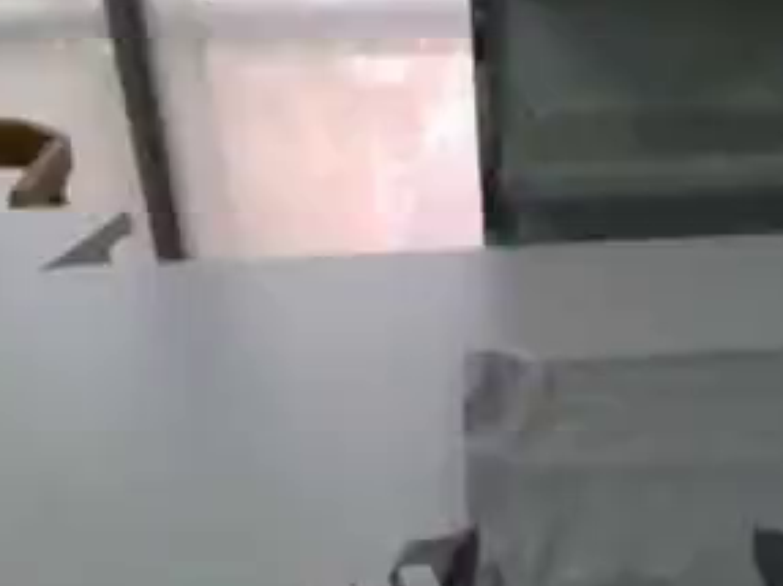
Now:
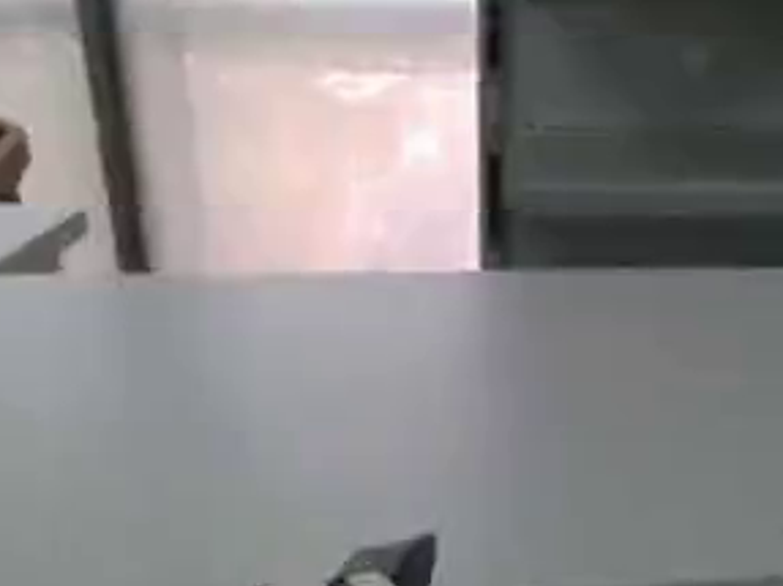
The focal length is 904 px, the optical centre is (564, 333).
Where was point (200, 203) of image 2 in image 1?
[228, 195]
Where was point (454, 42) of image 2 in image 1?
[458, 35]
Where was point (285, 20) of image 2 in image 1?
[299, 24]
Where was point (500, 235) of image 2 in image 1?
[500, 213]
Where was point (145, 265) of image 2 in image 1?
[184, 253]
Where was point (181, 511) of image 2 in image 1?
[216, 435]
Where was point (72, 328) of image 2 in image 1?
[127, 308]
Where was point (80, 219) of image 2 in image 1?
[124, 218]
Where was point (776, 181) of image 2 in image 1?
[749, 157]
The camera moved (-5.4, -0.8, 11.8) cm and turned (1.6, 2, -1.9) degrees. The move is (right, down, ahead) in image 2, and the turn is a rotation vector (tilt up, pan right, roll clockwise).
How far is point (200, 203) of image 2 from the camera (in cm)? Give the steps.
Same point in image 1: (228, 195)
Lens distortion: small
With the camera's turn undone = (228, 195) rotated by (-1.6, -2, 1.9) degrees = (197, 207)
Disparity in y = 207 - 203 = 4 px, too small to triangulate
Estimated depth ≈ 173.6 cm
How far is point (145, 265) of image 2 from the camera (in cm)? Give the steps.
Same point in image 1: (184, 253)
Lens distortion: small
With the camera's turn undone = (184, 253) rotated by (-1.6, -2, 1.9) degrees = (150, 264)
Disparity in x = 150 - 145 = 5 px, too small to triangulate
Estimated depth ≈ 177.3 cm
